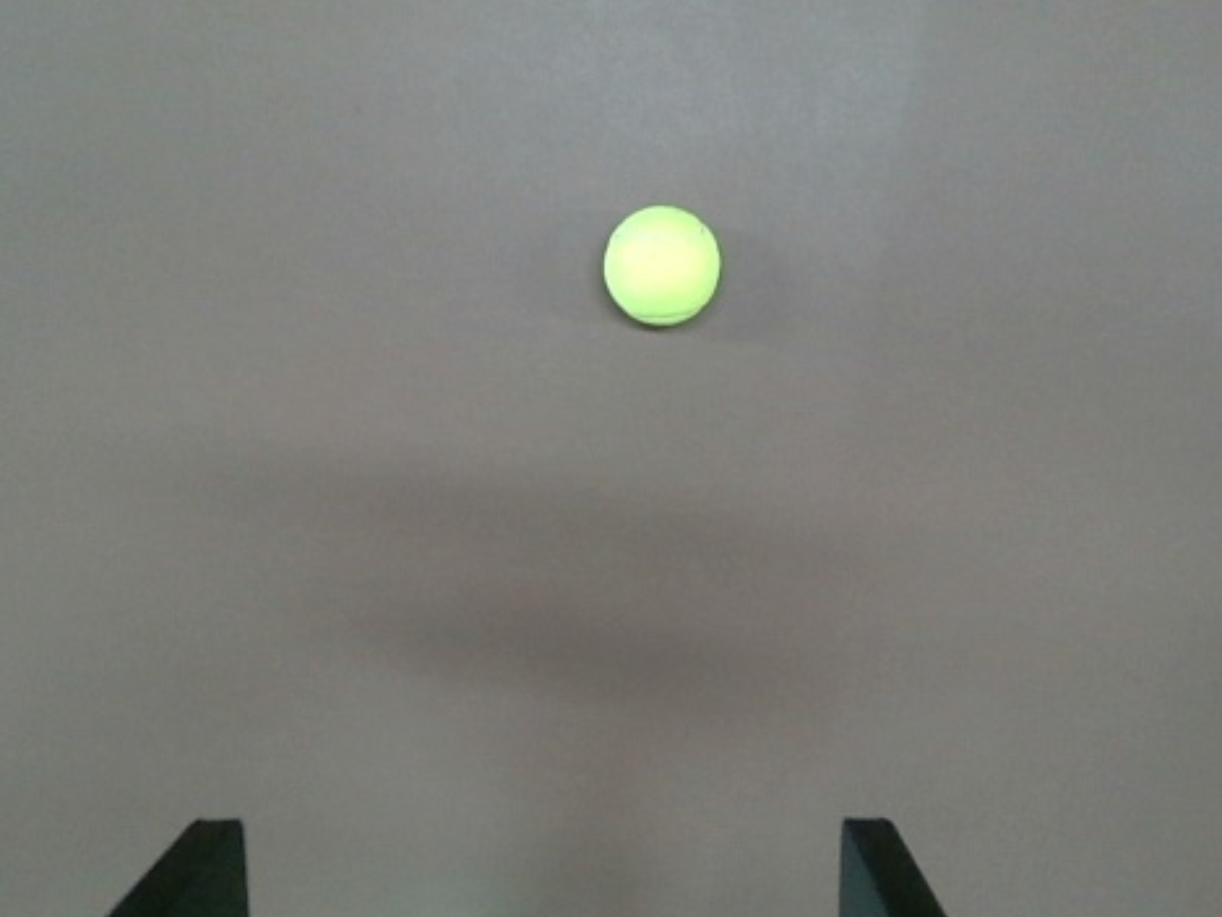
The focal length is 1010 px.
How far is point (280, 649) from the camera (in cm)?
66.0
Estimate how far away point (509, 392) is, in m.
0.621
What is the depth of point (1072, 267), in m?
0.599
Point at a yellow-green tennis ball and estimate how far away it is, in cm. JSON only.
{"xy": [663, 261], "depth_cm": 55.7}
